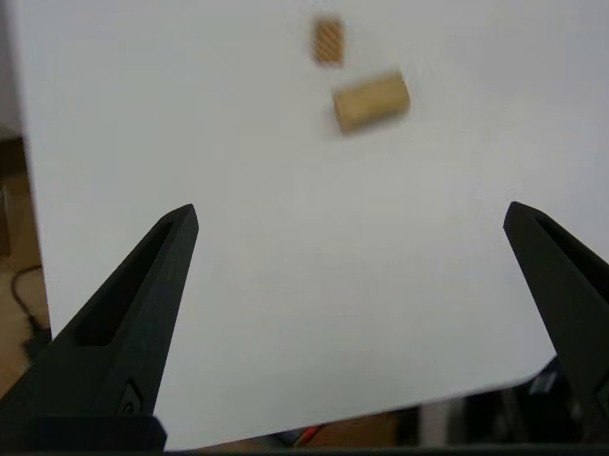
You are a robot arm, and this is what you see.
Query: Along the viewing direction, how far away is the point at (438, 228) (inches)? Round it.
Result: 14 inches
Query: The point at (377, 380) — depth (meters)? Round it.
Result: 0.34 meters
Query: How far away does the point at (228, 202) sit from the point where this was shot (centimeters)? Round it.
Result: 37 centimeters
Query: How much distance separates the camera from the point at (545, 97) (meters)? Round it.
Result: 0.35 meters
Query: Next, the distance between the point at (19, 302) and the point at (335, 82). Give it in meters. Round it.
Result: 1.17 meters
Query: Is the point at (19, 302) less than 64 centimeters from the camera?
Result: nope
